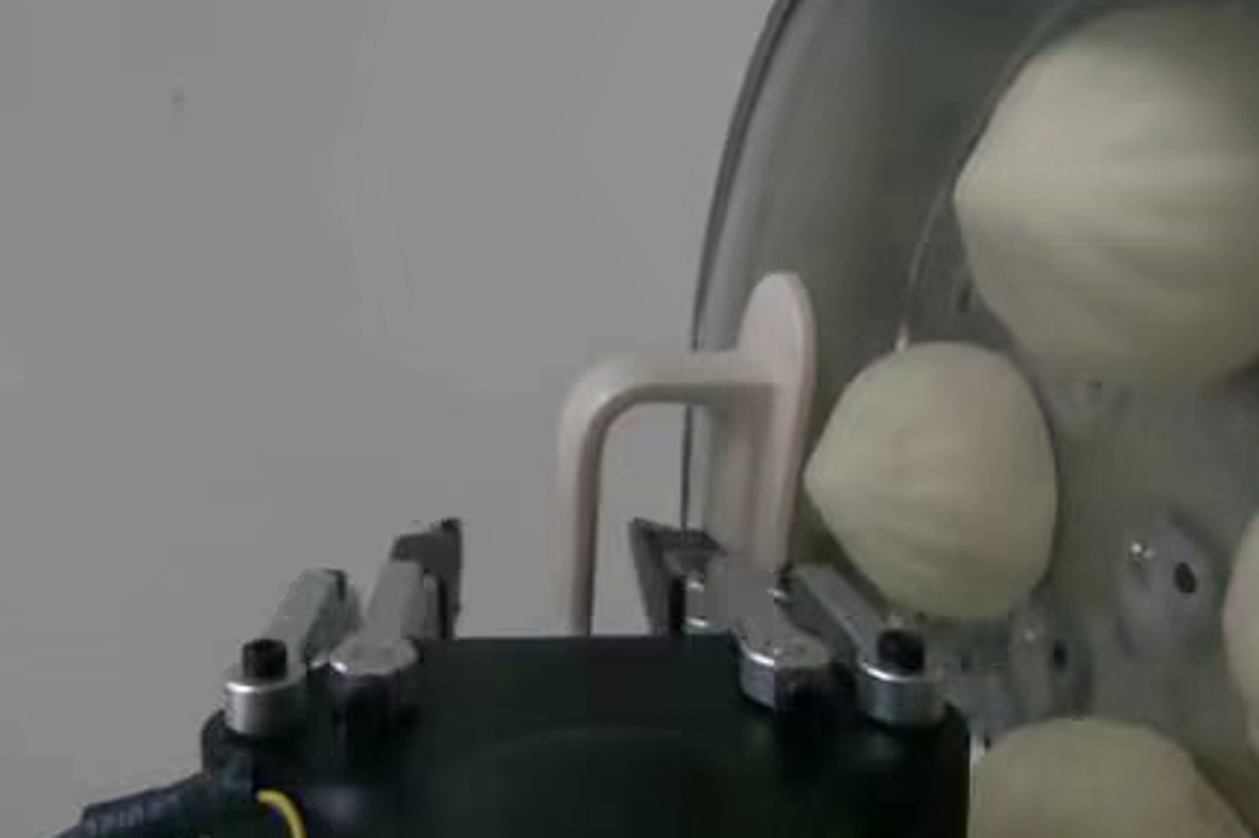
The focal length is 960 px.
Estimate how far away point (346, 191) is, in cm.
51.4
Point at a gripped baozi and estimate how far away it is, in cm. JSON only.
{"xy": [1158, 162], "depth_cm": 17.1}
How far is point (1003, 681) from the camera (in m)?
0.264
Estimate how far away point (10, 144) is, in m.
0.523
